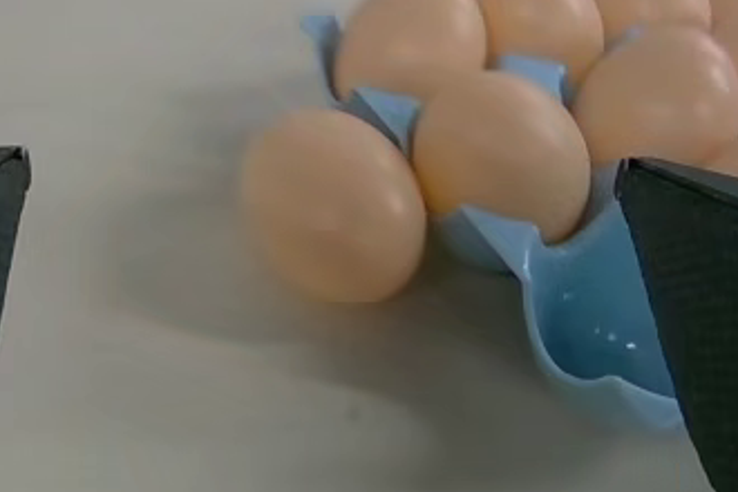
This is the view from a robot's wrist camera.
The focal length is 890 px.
Input: What distance separates the egg located at (332, 200) from the camera? Answer in centimeters. Number only.
Output: 18.0
Input: Would you say the egg located at (332, 200) is wider than 7cm?
Output: no
